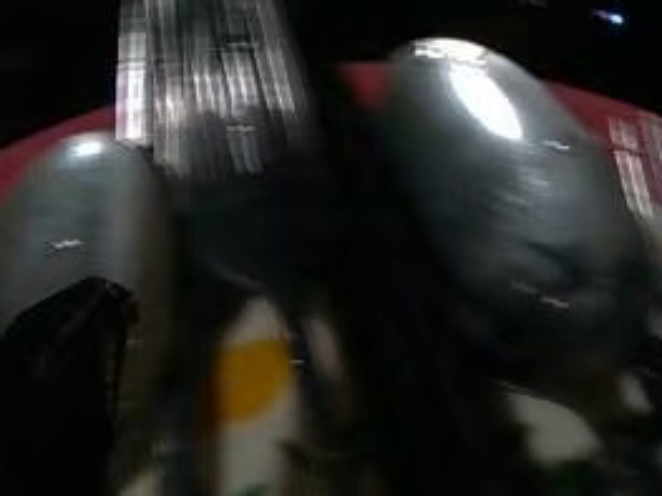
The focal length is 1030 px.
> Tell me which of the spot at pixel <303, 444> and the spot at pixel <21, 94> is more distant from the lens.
the spot at pixel <21, 94>
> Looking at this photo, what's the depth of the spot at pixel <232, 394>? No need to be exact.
17 centimeters
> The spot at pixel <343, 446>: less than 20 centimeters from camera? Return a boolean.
true
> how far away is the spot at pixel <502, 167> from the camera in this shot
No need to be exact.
17 centimeters
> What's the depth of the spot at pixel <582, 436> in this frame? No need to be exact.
16 centimeters
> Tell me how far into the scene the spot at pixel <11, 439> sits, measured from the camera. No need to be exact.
8 centimeters
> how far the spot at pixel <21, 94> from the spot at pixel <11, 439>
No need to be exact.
17 centimeters
